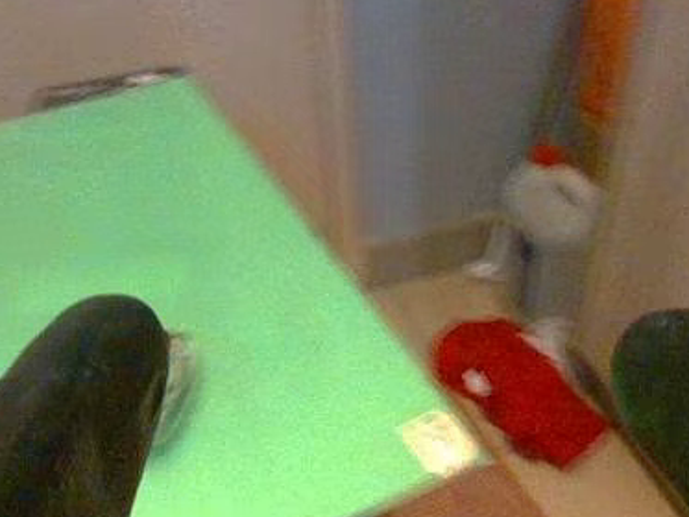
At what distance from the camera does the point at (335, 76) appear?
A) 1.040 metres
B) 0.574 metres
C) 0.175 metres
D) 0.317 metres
A
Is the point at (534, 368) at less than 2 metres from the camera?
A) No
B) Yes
B
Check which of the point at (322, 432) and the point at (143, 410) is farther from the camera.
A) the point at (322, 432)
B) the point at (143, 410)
A
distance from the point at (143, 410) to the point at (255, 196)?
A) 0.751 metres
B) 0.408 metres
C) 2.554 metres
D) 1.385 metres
B
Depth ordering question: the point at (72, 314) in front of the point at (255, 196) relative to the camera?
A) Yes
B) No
A
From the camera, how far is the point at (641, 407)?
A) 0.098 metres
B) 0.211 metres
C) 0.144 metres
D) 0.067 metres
A
